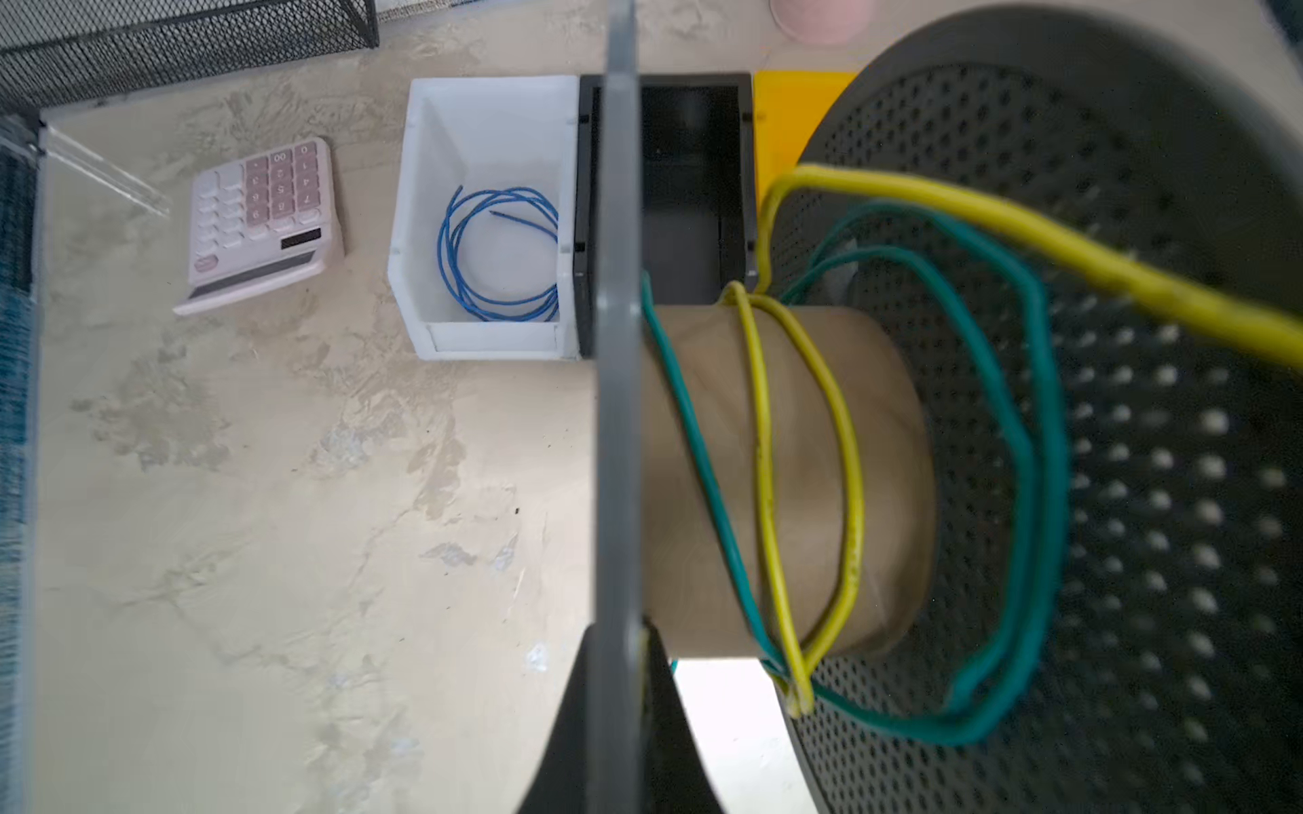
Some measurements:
**What is the depth value of the calculator near (x=265, y=224)? A rough figure will do. Spell it out.**
thirty-seven centimetres

**Is the white bin near (x=491, y=133) more than 7 centimetres wide, edge to edge? Yes or no?**
yes

**Estimate how far from the lens the white bin near (x=491, y=133) is. A rough figure will do. Spell it out.**
thirty-five centimetres

**Can you measure the white bin near (x=491, y=133) to the calculator near (x=265, y=224)? A rough figure will do. Spell it out.**
twenty centimetres

